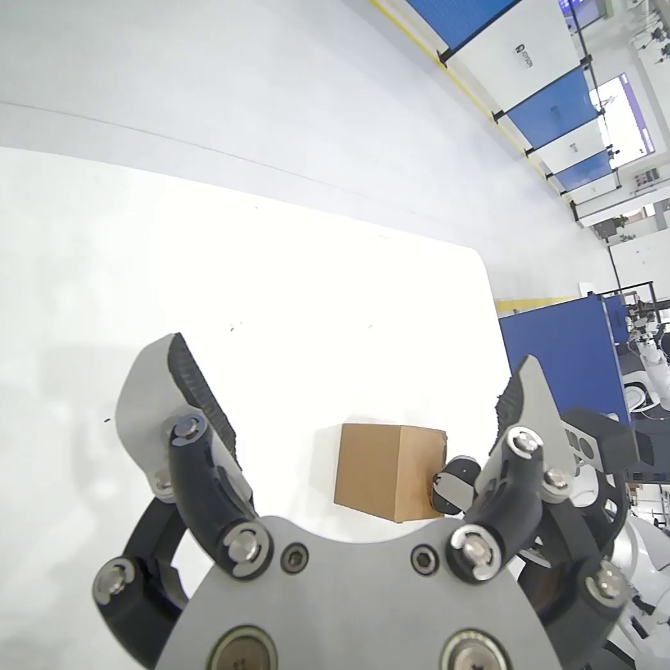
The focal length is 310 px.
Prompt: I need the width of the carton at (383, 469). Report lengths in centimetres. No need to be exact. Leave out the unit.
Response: 9

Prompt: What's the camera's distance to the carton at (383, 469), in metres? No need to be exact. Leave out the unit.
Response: 0.27

